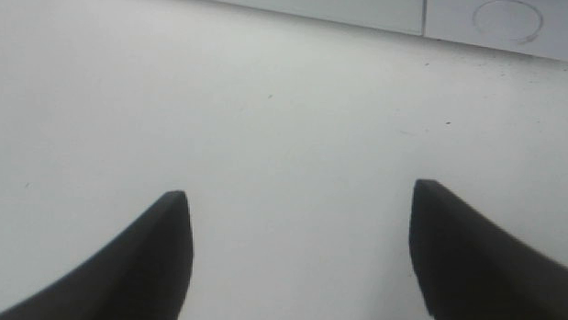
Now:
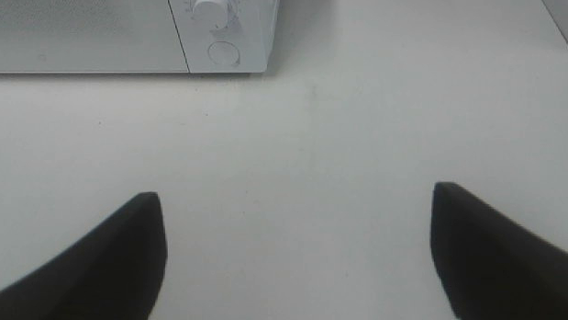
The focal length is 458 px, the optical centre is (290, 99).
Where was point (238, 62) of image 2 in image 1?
[530, 38]
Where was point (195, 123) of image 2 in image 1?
[430, 149]
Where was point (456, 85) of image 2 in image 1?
out of view
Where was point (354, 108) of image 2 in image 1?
out of view
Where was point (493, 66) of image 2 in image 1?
out of view
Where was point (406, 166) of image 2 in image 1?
out of view
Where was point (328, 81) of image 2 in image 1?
out of view
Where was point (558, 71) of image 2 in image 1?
out of view
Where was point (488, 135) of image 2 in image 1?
out of view
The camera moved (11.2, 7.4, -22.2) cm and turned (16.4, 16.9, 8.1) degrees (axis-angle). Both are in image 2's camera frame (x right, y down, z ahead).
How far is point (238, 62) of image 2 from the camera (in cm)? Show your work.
In image 1: (530, 38)
Lens distortion: small
Corrected for the turn = (530, 38) rotated by (-16.4, -16.9, -8.1) degrees = (375, 149)
Shift in x = 375 - 238 = 137 px
Pixels from centre = 375 - 290 = 85 px
Depth = (focal length × move right - pixels from centre × move ahead) / shift = (458 × 11.2 - 85 × (-22.2)) / 137 = (5129.6 - (-1887)) / 137 = 7016.6 / 137 = 51.2 cm
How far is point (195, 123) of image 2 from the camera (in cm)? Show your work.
In image 1: (430, 149)
Lens distortion: small
Corrected for the turn = (430, 149) rotated by (-16.4, -16.9, -8.1) degrees = (310, 273)
Shift in y = 273 - 123 = 150 px
Pixels from centre = 273 - 99 = 174 px
Depth = (focal length × move down - pixels from centre × move ahead) / shift = (458 × 7.4 - 174 × (-22.2)) / 150 = (3389.2 - (-3862.8)) / 150 = 7252 / 150 = 48.3 cm
